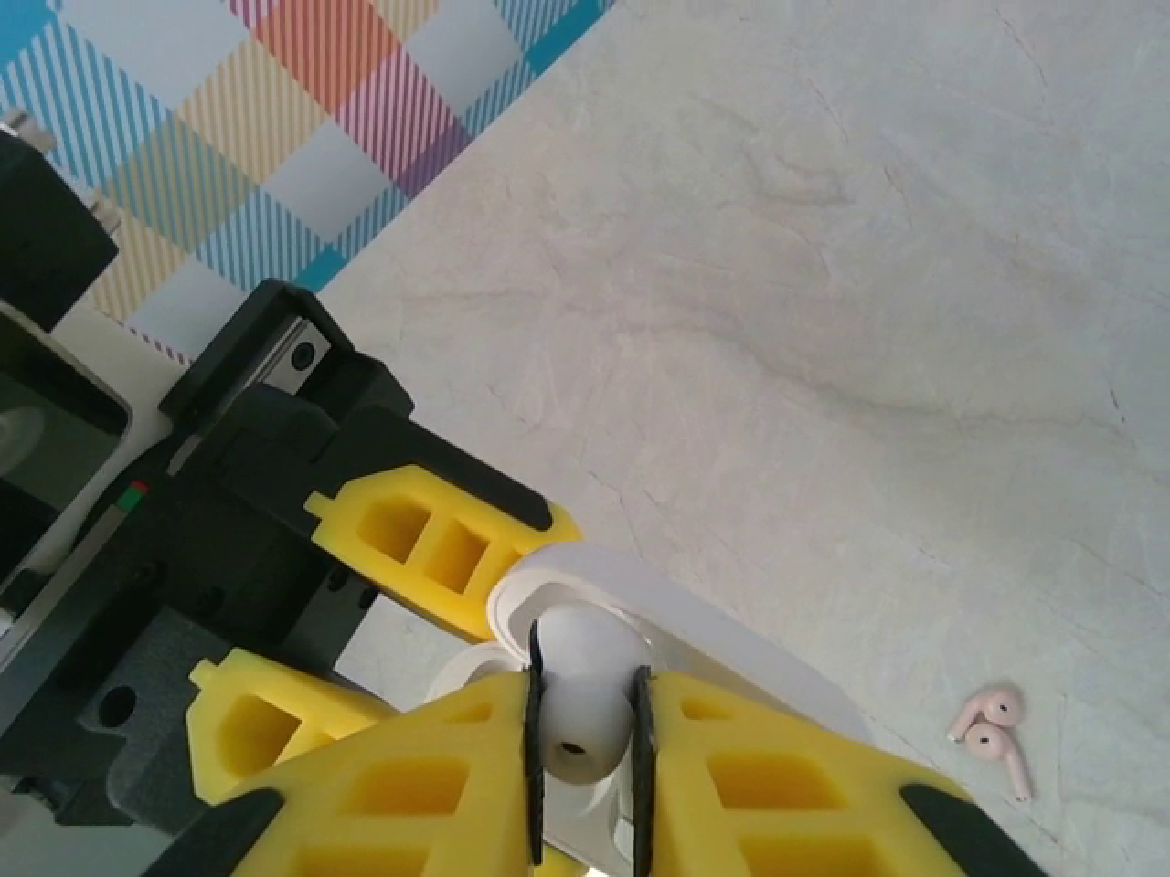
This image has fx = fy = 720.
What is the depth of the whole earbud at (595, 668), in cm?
9.1
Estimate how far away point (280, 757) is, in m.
0.105
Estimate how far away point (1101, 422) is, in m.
0.342
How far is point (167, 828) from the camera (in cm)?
10.1
